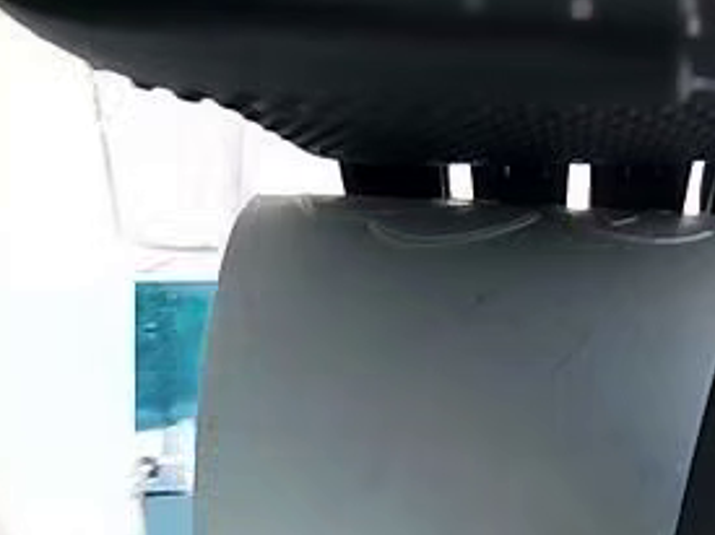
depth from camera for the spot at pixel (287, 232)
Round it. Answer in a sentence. I'd estimate 9 centimeters.
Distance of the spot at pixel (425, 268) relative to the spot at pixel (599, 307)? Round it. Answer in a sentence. I'd say 2 centimeters.
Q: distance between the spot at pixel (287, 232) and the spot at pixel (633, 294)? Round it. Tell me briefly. Roughly 4 centimeters in a straight line.
